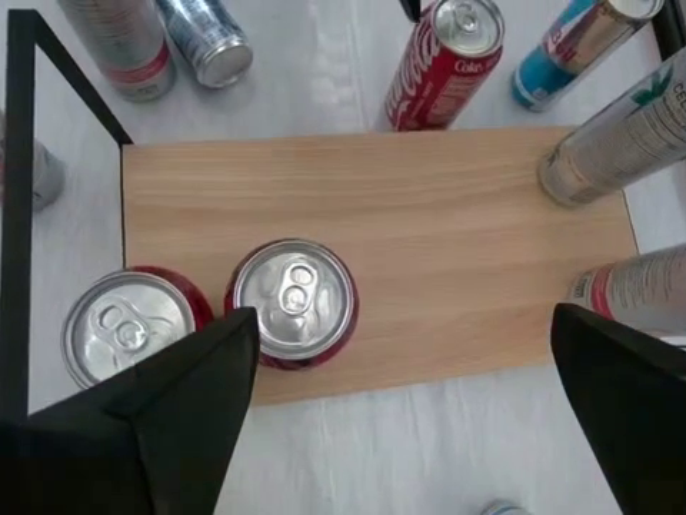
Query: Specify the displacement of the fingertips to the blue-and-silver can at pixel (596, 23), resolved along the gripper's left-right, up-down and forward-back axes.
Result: Right: 0.165 m, up: 0.098 m, forward: 0.285 m.
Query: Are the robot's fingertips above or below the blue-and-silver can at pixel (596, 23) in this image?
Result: Below.
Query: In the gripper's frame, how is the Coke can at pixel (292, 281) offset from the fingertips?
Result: Left: 0.042 m, down: 0.029 m, forward: 0.100 m.
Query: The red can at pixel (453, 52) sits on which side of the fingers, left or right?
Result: Right.
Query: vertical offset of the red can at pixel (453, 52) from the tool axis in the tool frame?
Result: Up: 0.076 m.
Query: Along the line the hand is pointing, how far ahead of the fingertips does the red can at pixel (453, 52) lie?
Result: 0.242 m.
